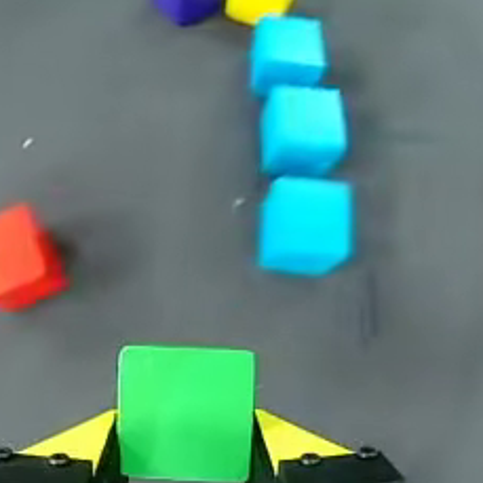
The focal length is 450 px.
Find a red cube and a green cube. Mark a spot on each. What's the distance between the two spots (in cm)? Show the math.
Red cube: pixel (7, 254), depth: about 15.5 cm
Green cube: pixel (184, 397), depth: about 9.3 cm
Offset in the image plane: about 7.5 cm
Depth offset = 15.5 - 9.3 = 6.2 cm
Distance = sqrt(offset in the image plane^2 + depth offset^2) = sqrt(7.5^2 + 6.2^2) = 9.7 cm
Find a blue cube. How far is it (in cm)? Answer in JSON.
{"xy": [306, 211], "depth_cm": 16.3}
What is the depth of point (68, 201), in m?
0.193
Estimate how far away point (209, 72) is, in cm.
21.4
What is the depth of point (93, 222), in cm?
19.1
